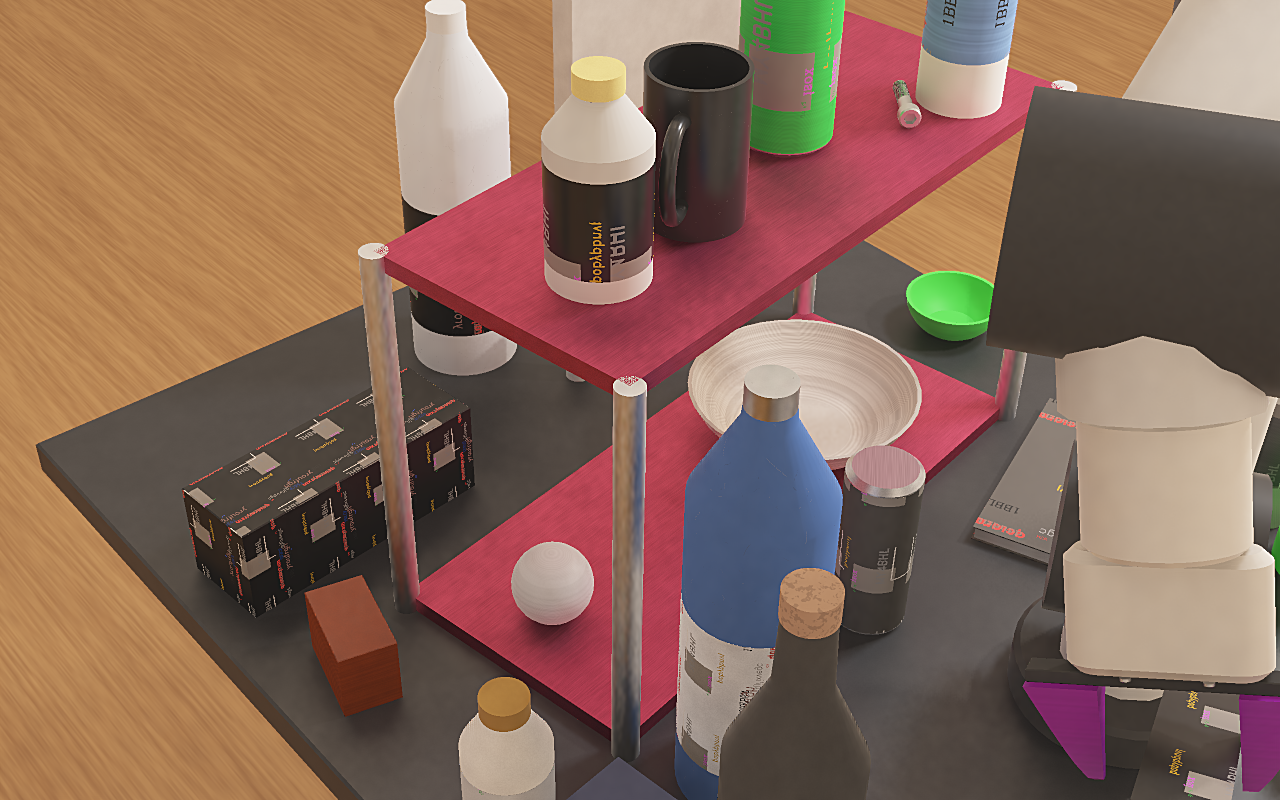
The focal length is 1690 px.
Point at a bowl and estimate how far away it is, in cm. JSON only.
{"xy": [950, 304], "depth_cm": 149.8}
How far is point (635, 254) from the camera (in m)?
0.97
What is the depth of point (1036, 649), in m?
1.12
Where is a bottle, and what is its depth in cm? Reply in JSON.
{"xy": [450, 171], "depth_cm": 129.8}
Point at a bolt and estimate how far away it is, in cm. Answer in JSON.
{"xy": [906, 106], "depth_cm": 114.4}
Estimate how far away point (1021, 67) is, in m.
3.40
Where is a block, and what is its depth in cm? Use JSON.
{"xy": [354, 645], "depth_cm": 109.6}
